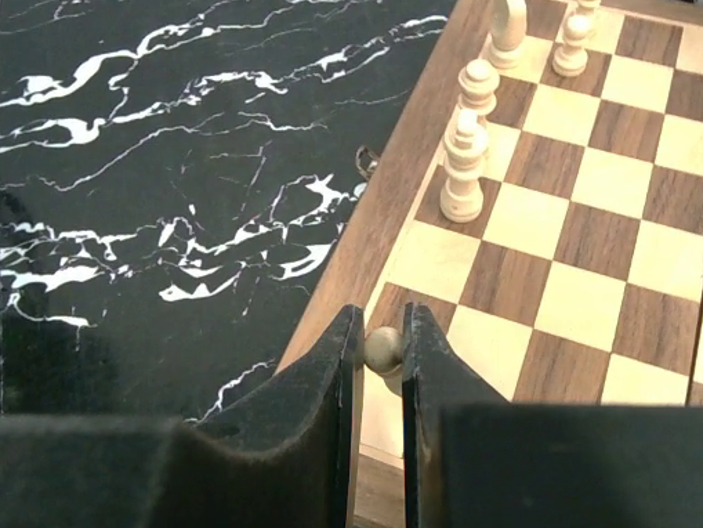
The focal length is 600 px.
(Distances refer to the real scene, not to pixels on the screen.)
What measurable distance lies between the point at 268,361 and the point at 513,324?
0.10m

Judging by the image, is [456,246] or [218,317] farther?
[218,317]

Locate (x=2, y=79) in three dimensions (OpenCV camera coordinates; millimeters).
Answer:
(-197, -105, 357)

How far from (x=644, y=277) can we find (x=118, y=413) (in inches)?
8.55

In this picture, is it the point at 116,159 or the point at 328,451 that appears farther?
the point at 116,159

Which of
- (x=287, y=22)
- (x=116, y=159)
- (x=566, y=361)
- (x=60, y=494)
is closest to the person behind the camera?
(x=60, y=494)

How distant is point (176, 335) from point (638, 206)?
0.20 metres

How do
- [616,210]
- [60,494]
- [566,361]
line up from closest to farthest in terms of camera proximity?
[60,494], [566,361], [616,210]

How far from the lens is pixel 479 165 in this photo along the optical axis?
0.22 metres

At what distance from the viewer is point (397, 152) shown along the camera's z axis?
0.879ft

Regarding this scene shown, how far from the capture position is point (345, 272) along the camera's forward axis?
0.797 feet

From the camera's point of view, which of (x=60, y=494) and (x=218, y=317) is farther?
(x=218, y=317)

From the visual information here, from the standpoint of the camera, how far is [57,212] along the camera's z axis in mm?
307

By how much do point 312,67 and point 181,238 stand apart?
0.12 metres

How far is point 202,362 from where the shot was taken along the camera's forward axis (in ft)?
0.85

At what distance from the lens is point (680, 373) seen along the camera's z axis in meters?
0.20

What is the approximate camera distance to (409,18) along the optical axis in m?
0.34

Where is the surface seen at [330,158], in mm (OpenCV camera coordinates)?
(-10, -53, 302)

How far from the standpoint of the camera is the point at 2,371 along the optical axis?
0.27 meters

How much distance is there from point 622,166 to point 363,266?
12.1cm

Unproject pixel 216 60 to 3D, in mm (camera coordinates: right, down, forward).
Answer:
(-76, -116, 345)

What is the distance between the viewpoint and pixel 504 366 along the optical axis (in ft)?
0.71

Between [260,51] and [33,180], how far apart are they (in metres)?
0.14
